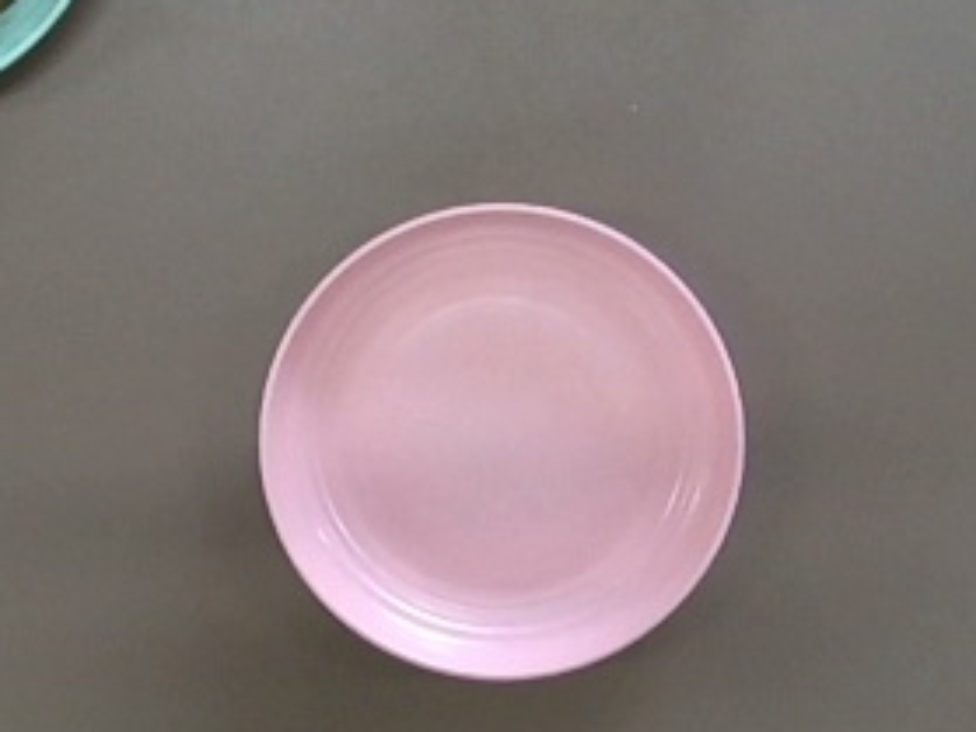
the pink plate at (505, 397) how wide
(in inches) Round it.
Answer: I'd estimate 8 in.
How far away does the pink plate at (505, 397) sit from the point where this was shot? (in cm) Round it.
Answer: Roughly 57 cm.
